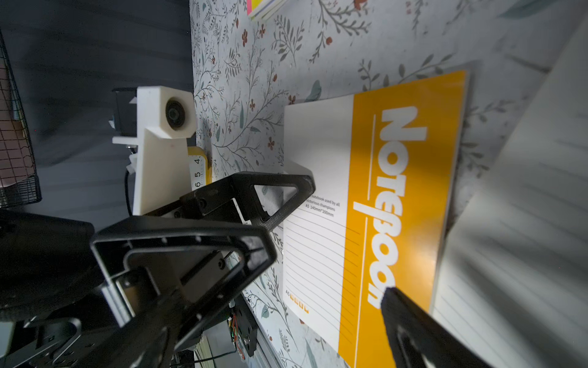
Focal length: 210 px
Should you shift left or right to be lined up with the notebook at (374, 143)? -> right
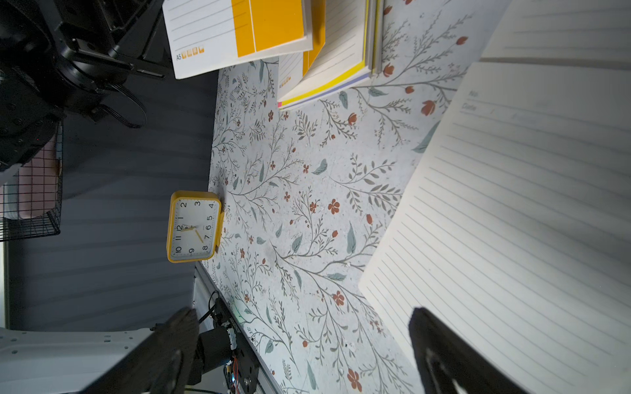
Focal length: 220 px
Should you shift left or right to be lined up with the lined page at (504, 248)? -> right
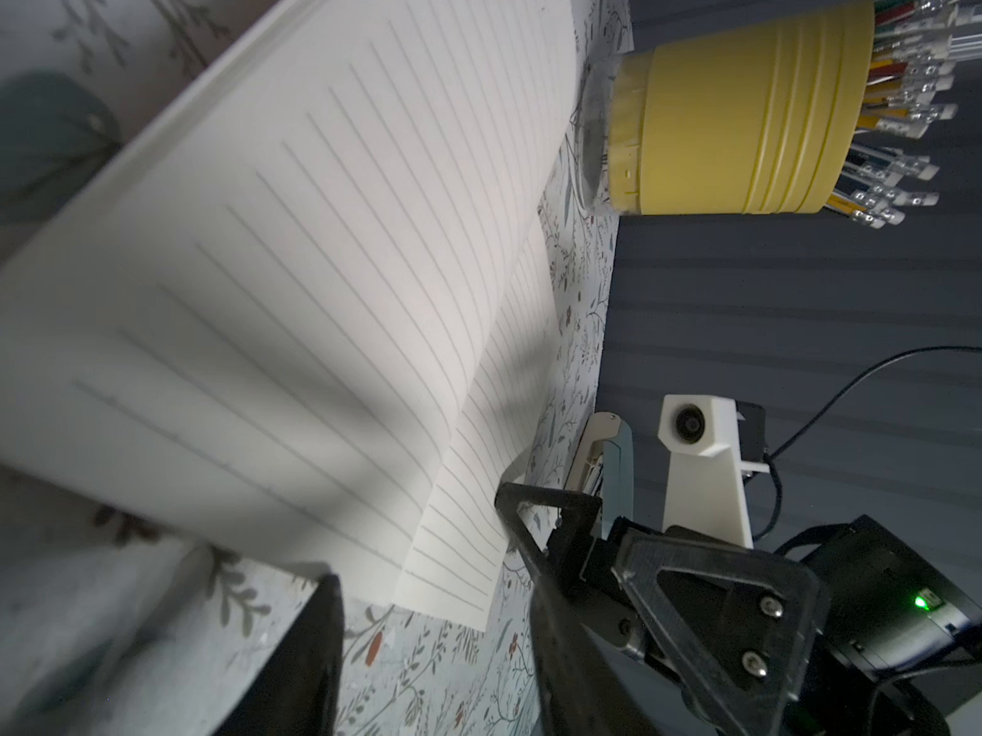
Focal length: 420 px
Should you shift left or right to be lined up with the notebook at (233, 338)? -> left
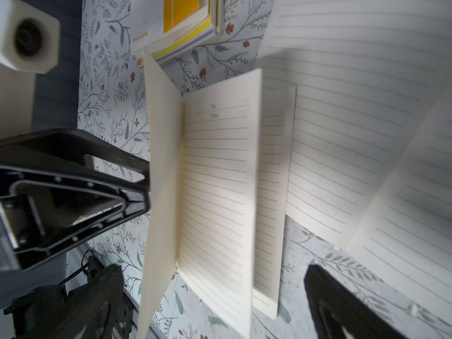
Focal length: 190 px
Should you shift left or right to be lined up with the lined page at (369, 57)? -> right
